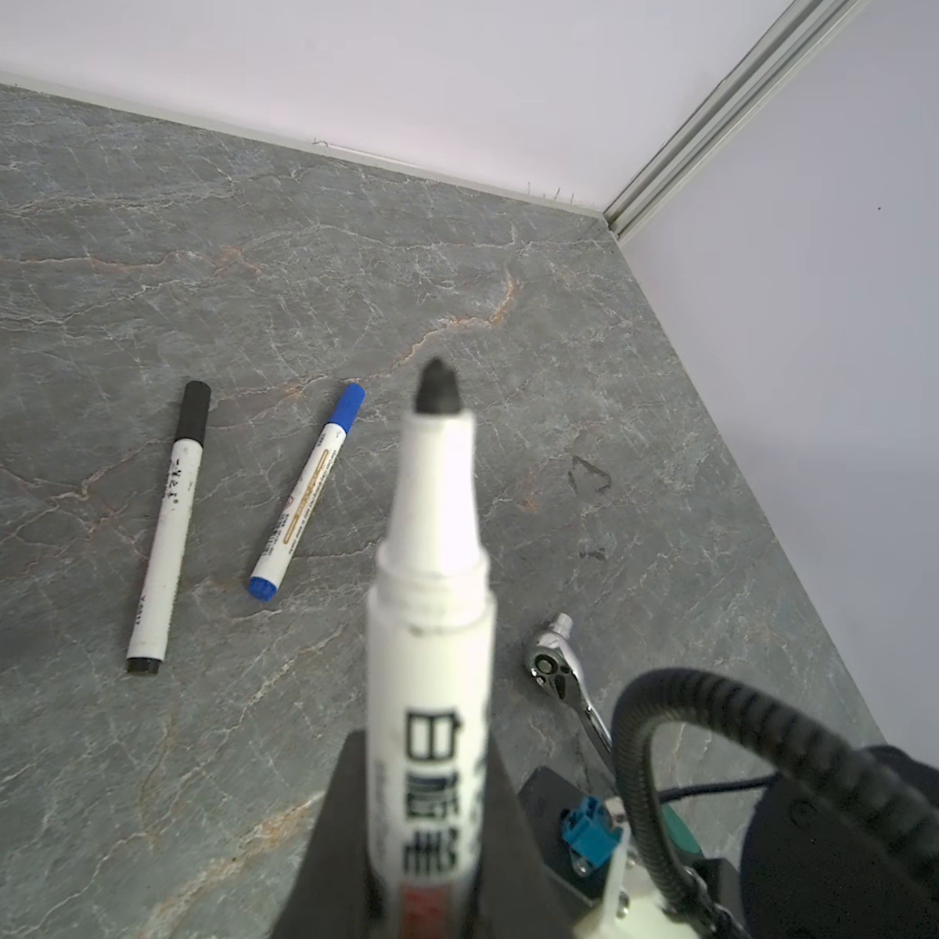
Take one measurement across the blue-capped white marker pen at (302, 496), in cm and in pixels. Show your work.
Actual size ≈ 13.5 cm
Edges: (257, 599), (354, 383)
Size in pixels = sqrt((354 - 257)^2 + (599 - 383)^2) = 237 px
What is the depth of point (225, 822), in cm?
21.6
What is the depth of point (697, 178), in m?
0.618
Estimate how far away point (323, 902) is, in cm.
5.5
